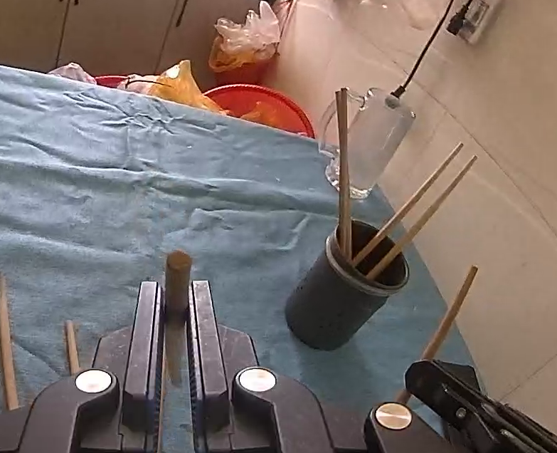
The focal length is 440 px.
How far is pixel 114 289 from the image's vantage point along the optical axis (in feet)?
1.139

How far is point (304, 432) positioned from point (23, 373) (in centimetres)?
26.4

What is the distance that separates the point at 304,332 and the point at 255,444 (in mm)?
333

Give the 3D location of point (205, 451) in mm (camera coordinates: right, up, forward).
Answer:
(-11, -42, 73)

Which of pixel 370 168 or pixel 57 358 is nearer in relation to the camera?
pixel 57 358

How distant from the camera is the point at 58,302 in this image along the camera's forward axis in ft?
1.017

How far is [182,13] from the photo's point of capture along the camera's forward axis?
1359mm

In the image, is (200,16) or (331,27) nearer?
(331,27)

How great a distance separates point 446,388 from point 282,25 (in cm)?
136.6

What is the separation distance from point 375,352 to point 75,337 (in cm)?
29.5

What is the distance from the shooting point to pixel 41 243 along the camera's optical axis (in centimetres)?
34.0

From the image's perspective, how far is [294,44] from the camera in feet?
4.184

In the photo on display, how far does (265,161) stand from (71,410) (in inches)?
22.24

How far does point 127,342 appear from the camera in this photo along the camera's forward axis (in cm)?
9.5

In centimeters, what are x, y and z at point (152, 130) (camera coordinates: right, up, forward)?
(-16.4, 12.6, 55.0)

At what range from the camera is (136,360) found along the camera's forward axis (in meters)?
0.088

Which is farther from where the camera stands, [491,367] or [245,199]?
[491,367]

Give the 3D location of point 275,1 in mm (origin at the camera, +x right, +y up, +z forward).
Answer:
(20, 788, 1414)

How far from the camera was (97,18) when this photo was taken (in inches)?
50.19

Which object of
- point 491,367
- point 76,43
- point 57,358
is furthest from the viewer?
point 76,43

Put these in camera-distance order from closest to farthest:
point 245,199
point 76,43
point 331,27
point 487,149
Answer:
point 245,199, point 487,149, point 331,27, point 76,43

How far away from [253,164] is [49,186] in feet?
0.937

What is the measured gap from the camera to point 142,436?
0.073 metres
